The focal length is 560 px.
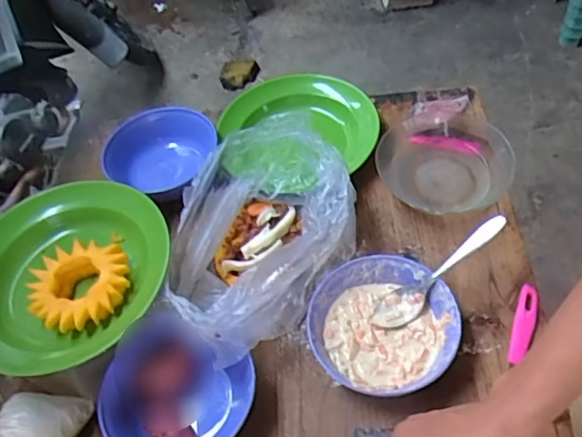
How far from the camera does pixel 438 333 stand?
1.856ft

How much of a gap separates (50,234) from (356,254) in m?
0.352

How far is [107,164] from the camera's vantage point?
0.828m

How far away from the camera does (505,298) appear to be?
1.993 feet

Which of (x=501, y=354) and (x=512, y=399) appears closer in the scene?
(x=512, y=399)

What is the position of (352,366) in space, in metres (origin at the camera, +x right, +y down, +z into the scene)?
(0.062, 0.148, 0.560)

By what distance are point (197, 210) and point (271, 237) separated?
0.098 meters

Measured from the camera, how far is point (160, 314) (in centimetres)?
56.9

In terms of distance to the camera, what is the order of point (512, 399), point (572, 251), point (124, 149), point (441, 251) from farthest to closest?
point (572, 251) > point (124, 149) > point (441, 251) > point (512, 399)

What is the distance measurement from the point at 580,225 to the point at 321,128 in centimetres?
122.8

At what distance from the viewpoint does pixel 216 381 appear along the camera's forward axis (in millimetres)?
601

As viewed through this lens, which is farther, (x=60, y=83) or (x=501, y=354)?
(x=60, y=83)

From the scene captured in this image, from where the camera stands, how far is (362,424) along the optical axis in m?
0.545

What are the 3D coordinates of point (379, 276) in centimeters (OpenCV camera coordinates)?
(9.8, 6.3, 61.4)

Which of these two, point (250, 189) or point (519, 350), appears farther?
point (250, 189)

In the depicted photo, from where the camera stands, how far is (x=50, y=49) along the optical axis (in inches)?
90.05

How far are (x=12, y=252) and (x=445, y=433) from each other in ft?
1.639

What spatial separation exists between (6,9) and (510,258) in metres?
2.049

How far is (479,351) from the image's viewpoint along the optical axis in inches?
22.52

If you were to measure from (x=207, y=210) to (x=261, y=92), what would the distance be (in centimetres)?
24.3

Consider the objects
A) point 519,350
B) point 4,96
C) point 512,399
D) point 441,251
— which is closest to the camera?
point 512,399

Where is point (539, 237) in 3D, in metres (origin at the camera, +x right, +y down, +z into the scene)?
(0.769, 0.060, 1.698)

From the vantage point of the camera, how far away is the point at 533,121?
6.827ft
